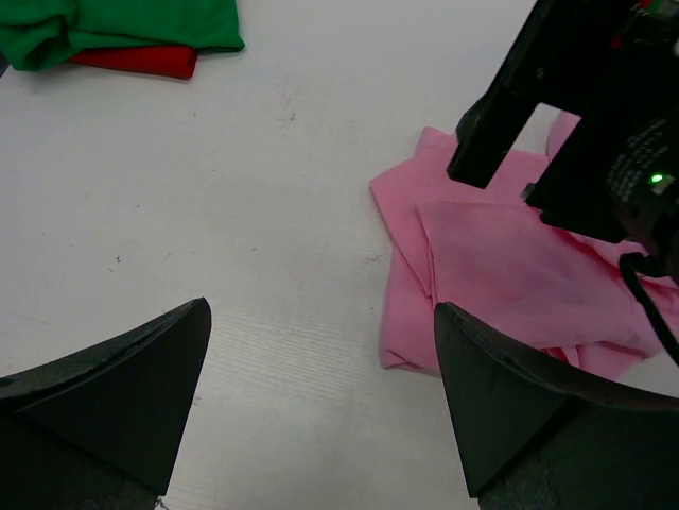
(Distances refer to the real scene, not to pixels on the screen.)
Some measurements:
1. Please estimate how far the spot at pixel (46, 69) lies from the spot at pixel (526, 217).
Between the spot at pixel (46, 69) and the spot at pixel (526, 217), the distance is 19.4 inches.
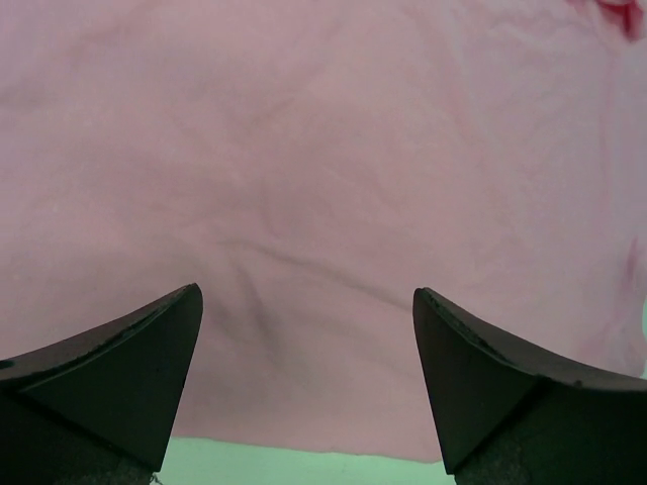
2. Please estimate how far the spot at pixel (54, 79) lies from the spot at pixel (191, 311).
Between the spot at pixel (54, 79) and the spot at pixel (191, 311), the distance is 6.3 inches.
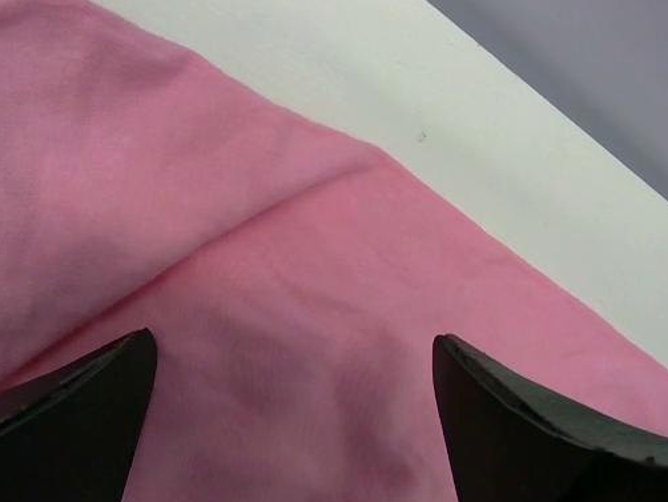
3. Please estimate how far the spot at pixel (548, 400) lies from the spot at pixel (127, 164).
Between the spot at pixel (548, 400) and the spot at pixel (127, 164), the distance is 4.8 inches.
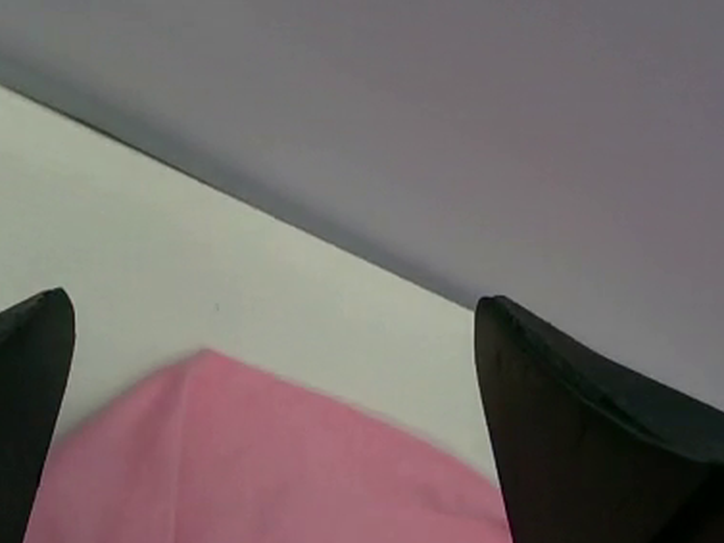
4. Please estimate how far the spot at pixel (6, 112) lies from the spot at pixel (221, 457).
Between the spot at pixel (6, 112) and the spot at pixel (221, 457), the distance is 6.7 inches.
